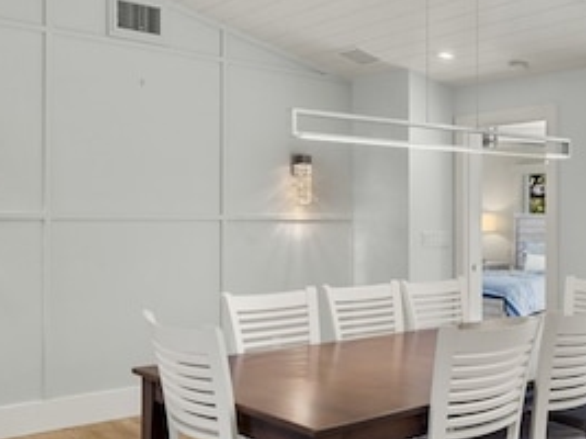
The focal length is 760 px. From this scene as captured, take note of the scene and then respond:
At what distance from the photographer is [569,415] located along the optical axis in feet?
10.5

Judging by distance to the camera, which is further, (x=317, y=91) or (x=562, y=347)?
(x=317, y=91)

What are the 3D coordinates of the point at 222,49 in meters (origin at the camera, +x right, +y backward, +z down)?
(-0.50, -5.70, -1.25)

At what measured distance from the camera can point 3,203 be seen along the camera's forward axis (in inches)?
192

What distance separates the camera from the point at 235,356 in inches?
127

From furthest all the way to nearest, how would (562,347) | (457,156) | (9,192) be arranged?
(457,156) → (9,192) → (562,347)

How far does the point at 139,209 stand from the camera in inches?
211

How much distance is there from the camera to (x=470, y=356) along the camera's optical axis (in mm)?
2280

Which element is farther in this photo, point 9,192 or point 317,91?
point 317,91

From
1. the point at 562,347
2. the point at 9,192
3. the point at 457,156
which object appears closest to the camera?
the point at 562,347

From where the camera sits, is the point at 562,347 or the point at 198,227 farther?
the point at 198,227

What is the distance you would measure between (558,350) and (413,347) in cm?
90

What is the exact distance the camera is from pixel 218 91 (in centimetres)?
569

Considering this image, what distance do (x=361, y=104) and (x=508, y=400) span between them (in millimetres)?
4127

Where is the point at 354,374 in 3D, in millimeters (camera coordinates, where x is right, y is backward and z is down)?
(238, -2847, 583)

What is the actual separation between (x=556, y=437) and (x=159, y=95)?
12.1ft

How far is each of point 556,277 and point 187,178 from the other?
2.74 metres

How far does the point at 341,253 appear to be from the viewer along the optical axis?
630cm

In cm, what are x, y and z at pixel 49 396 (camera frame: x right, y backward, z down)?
(-152, -505, 112)

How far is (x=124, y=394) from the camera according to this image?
534 cm

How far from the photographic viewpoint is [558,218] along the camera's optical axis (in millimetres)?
5256

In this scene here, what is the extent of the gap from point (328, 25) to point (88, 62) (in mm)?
1601

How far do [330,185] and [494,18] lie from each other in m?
2.13
